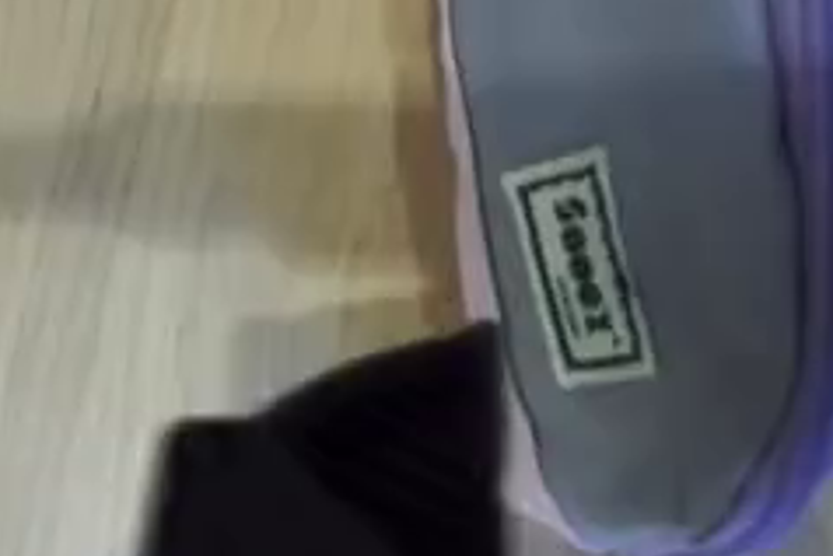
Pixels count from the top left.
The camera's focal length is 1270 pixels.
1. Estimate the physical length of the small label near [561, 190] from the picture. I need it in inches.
The overall length of the small label near [561, 190] works out to 1.5 inches.
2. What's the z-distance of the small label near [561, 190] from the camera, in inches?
The camera is separated from the small label near [561, 190] by 8.5 inches.
